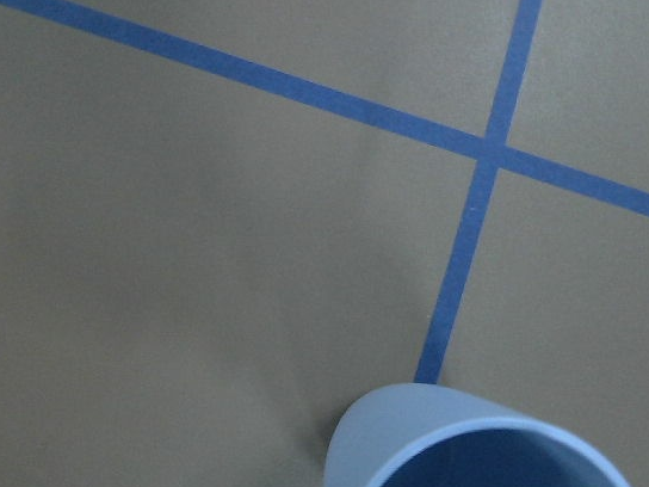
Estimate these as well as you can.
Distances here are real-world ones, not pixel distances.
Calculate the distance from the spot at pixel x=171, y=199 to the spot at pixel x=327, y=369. 96 mm.
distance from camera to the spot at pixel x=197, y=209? 231 mm.
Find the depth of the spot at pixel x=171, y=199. 230 mm.
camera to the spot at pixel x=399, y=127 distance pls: 241 mm.
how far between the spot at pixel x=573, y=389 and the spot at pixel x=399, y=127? 137 mm.
